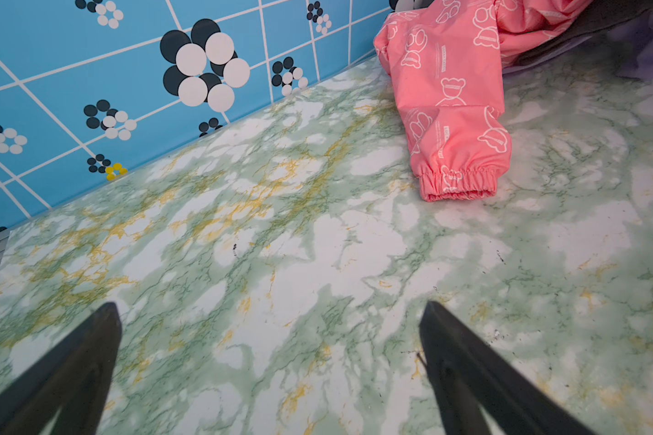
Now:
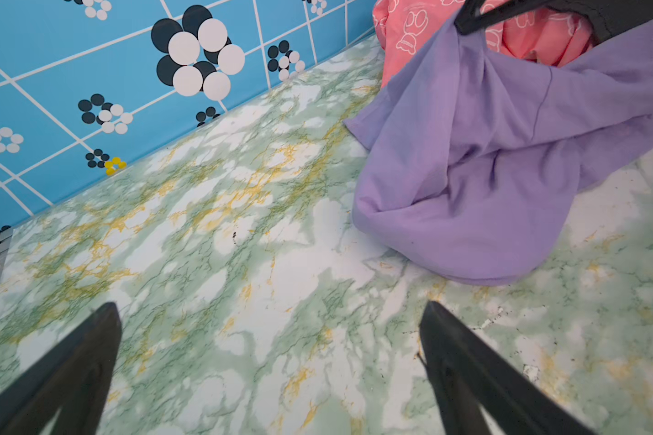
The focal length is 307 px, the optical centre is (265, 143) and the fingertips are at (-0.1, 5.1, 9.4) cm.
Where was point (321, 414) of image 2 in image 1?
[318, 431]
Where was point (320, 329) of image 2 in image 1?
[319, 345]
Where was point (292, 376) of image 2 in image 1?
[289, 392]
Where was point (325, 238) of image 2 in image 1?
[325, 254]
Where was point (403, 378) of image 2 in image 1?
[401, 398]
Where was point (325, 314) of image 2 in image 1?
[324, 331]
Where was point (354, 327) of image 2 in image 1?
[353, 344]
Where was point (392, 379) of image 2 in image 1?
[390, 398]
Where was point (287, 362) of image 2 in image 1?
[285, 377]
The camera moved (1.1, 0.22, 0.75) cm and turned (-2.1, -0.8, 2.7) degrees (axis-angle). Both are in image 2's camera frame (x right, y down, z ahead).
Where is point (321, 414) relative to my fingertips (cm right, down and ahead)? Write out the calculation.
Same point in image 1: (318, 431)
Lens distortion: small
With the camera's turn undone = (318, 431) rotated by (2.1, 0.8, -2.7) degrees = (333, 409)
Parallax in x = 333 - 321 = 12 px
Pixels from centre = 333 - 265 = 68 px
Depth = (focal length * move right - pixels from centre * move ahead) / parallax = (307 * 1.1 - 68 * 0.75) / 12 = (337.7 - 51) / 12 = 286.7 / 12 = 23.9 cm
Right of the camera ≈ 4.3 cm
Down from the camera ≈ 19.8 cm
Offset = (right, down, depth) - fingertips = (4.3, 19.8, 23.9) - (-0.1, 5.1, 9.4) = (4.4, 14.7, 14.5) cm
Would the fingertips close on that exact spot? no
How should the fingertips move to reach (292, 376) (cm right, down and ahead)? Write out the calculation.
Same point in image 1: (289, 392)
Lens distortion: small
With the camera's turn undone = (289, 392) rotated by (2.1, 0.8, -2.7) degrees = (304, 373)
Parallax in x = 304 - 292 = 12 px
Pixels from centre = 304 - 265 = 39 px
Depth = (focal length * move right - pixels from centre * move ahead) / parallax = (307 * 1.1 - 39 * 0.75) / 12 = (337.7 - 29.25) / 12 = 308.45 / 12 = 25.7 cm
Right of the camera ≈ 2.2 cm
Down from the camera ≈ 18.3 cm
Offset = (right, down, depth) - fingertips = (2.2, 18.3, 25.7) - (-0.1, 5.1, 9.4) = (2.3, 13.2, 16.3) cm
Would the fingertips close on that exact spot? no
